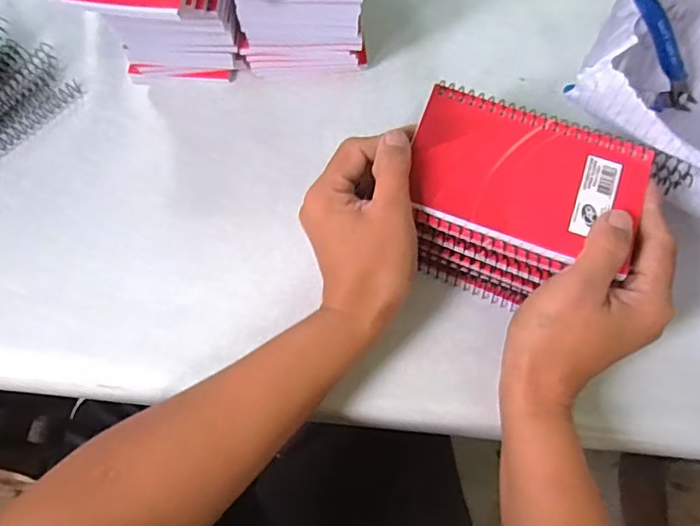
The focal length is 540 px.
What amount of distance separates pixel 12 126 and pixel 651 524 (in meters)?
1.11

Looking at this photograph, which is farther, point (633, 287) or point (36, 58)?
point (36, 58)

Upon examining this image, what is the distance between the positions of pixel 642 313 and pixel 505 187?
0.09m

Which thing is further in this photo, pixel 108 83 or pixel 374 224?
pixel 108 83

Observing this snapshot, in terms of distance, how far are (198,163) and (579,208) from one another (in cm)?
25.5

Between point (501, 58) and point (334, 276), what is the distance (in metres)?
0.24

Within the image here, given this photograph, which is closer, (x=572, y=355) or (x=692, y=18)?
(x=572, y=355)

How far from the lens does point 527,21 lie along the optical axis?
436 millimetres

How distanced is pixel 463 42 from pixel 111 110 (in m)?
0.28

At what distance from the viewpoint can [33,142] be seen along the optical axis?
393mm

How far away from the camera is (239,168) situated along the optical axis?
389 mm

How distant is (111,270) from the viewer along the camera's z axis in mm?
366

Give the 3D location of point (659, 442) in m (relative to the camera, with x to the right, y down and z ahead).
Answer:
(0.185, 0.107, 0.352)

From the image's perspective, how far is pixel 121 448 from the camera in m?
0.28

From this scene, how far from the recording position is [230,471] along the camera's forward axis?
0.28 m

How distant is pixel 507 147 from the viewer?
323 millimetres

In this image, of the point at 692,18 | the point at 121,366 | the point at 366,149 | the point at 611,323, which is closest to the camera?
the point at 611,323

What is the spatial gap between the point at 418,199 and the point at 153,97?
0.23 m

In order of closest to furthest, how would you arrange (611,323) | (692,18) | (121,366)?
(611,323)
(121,366)
(692,18)

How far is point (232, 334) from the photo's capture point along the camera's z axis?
0.35 meters

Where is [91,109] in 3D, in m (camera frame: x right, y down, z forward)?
(-0.202, -0.119, 0.401)

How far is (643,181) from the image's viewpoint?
0.32m

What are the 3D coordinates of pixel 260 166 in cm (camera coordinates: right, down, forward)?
(-6.6, -7.1, 38.9)
